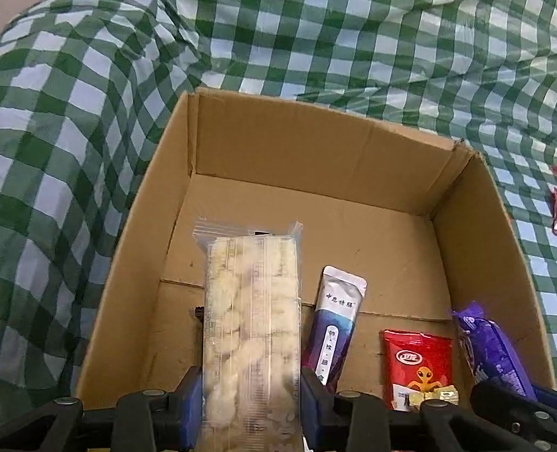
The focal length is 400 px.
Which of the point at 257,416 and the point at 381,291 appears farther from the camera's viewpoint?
the point at 381,291

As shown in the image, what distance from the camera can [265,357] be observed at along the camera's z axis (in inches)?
5.49

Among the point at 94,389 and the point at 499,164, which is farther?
the point at 499,164

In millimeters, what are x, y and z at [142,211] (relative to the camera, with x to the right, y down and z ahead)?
(-88, -11, 251)

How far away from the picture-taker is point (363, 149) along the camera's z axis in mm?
370

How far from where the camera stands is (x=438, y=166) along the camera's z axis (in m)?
0.370

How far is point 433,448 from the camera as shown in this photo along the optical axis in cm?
7.1

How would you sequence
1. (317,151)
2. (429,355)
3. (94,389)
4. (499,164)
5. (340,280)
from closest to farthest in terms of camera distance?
1. (94,389)
2. (429,355)
3. (340,280)
4. (317,151)
5. (499,164)

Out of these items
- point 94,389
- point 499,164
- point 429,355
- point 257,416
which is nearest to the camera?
point 257,416

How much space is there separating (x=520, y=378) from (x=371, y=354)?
0.161m

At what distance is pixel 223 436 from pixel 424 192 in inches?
13.48

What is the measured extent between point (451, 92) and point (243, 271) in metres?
0.579

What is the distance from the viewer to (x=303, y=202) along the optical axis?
40.6 cm

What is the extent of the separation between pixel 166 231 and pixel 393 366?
21.6 cm

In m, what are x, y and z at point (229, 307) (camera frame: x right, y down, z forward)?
(-0.019, 0.031, 0.149)

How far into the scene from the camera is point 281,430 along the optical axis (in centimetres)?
12.7

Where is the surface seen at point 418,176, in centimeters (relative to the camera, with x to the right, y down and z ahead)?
(14.1, -5.2, 38.4)

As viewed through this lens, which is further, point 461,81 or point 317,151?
point 461,81

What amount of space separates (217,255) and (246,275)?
15mm

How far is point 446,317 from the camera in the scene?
0.339 meters

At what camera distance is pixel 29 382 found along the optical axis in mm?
200

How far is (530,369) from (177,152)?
32.4 centimetres

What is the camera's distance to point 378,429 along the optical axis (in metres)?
0.078
